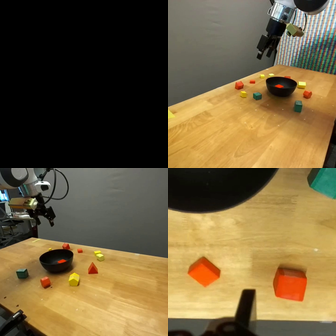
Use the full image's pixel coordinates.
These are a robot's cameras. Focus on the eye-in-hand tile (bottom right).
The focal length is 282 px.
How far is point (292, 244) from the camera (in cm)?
37.4
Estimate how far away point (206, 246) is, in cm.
36.7
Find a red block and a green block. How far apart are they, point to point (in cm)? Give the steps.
Red block: pixel (290, 285), depth ≈ 38.1 cm
Green block: pixel (330, 178), depth ≈ 29.4 cm
Difference across the image ≈ 12.1 cm
Depth difference = 38.1 − 29.4 = 8.7 cm
Straight-line distance = √(difference across the image² + depth difference²) = √(12.1² + 8.7²) = 14.9 cm
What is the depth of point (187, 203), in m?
0.267
